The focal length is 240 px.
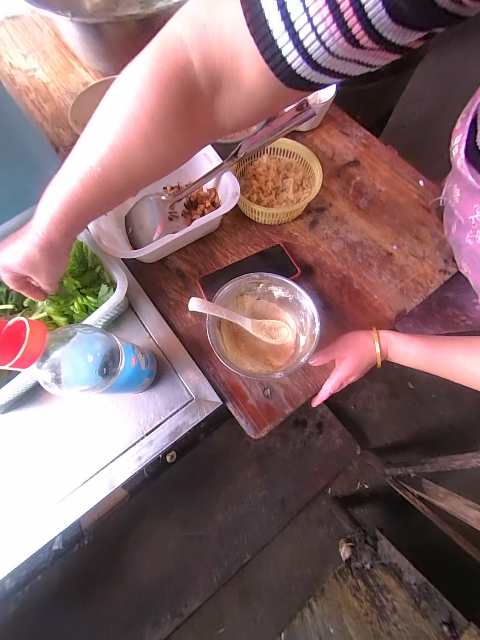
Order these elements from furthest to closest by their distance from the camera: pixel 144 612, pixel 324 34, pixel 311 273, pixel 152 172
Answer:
pixel 144 612, pixel 311 273, pixel 152 172, pixel 324 34

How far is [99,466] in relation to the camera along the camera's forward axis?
334mm

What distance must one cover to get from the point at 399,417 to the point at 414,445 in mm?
119

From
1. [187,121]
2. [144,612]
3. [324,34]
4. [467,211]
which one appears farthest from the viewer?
[144,612]

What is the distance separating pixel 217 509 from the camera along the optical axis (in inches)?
37.15

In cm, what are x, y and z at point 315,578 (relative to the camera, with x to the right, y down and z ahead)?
(29.8, 101.4, 94.7)

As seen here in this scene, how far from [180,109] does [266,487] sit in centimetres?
115.4

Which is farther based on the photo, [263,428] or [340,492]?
[340,492]

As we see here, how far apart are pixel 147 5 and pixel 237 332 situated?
886mm

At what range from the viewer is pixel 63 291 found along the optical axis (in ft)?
1.149

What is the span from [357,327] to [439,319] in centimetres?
31.1

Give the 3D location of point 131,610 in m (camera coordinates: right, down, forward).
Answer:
(-0.392, 1.047, 0.871)

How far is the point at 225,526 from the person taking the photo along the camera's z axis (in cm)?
95.4

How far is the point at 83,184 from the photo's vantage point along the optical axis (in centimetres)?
22.7

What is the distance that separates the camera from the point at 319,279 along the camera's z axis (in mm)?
416

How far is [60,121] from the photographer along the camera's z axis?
53.1cm

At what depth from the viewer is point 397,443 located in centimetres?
105.0

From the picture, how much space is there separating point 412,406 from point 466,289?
2.675ft

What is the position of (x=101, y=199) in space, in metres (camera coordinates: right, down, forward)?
(-0.141, -0.122, 0.246)

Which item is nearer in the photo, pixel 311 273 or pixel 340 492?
pixel 311 273

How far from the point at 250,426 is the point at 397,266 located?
0.367m

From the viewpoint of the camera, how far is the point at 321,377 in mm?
367

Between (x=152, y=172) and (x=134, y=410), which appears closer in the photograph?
(x=152, y=172)
